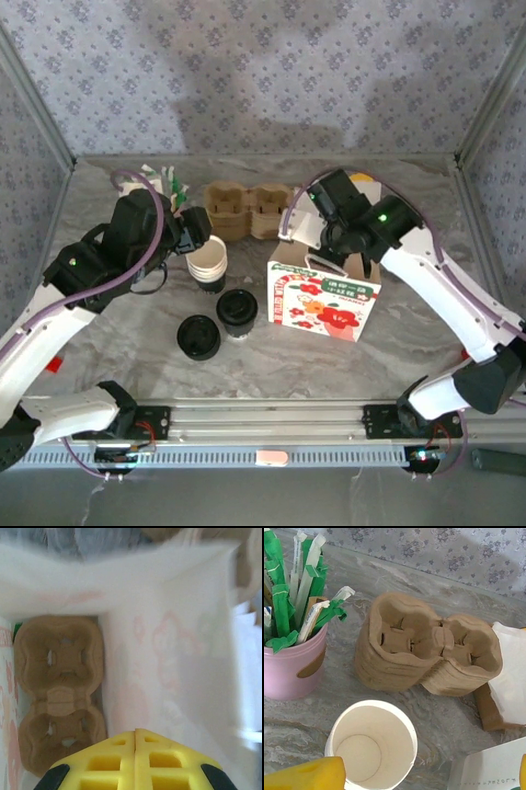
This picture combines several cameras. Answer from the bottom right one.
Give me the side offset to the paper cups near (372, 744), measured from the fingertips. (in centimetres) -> Taken left-right from the claw, the paper cups near (372, 744) is located 8.0 centimetres left.
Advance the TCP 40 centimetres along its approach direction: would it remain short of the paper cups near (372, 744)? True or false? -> false
